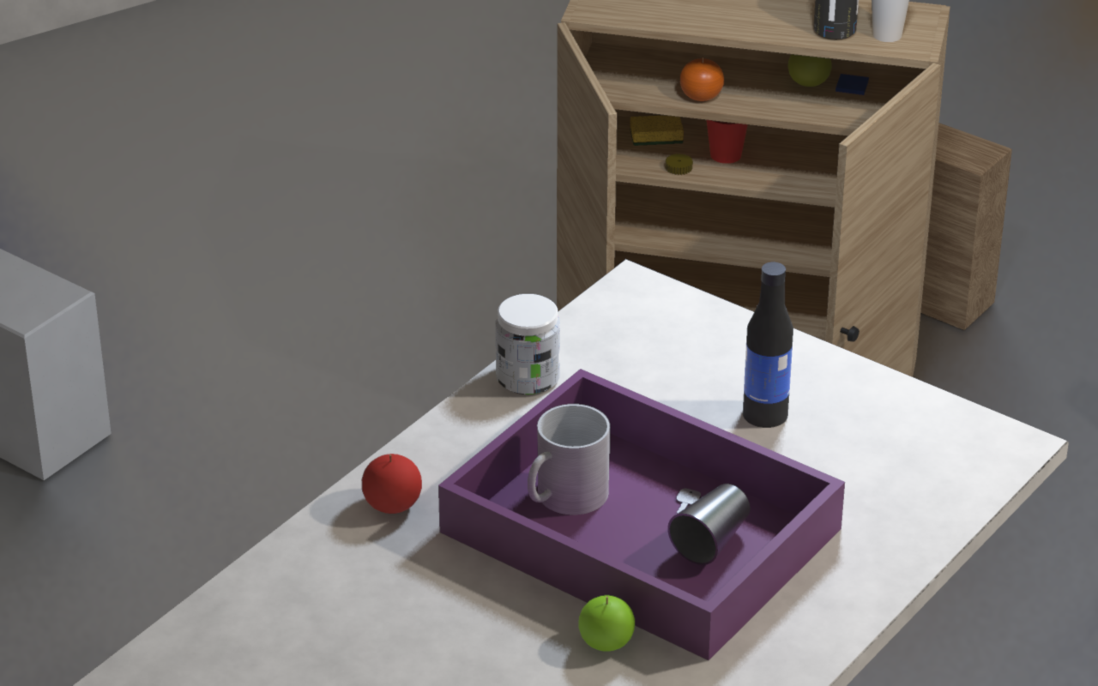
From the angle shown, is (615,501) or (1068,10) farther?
(1068,10)

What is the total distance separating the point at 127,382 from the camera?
5.179 meters

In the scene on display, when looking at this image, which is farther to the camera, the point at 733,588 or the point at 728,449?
the point at 728,449

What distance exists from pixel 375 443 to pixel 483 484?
63.03 inches

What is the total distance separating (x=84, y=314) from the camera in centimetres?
486.0

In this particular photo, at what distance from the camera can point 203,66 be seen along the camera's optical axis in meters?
6.141

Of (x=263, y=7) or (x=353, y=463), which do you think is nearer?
(x=353, y=463)

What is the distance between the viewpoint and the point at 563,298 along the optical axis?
503.6cm

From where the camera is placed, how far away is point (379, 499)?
3.414 m

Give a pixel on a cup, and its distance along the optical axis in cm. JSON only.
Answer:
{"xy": [708, 524], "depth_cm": 332.6}

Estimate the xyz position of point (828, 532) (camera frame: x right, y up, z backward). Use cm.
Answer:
(34.4, -23.3, -339.6)

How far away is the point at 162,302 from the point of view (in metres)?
5.394

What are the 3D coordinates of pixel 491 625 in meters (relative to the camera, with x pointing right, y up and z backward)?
(-0.068, -0.337, -3.282)

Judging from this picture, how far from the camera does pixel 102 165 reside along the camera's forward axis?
19.037ft

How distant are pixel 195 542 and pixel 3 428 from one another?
430 mm

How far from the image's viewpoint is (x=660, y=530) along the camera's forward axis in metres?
3.421

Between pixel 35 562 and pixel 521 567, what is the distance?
1643 millimetres

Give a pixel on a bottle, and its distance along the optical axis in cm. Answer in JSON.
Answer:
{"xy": [769, 353], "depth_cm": 352.6}

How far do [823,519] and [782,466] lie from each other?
9.2 centimetres
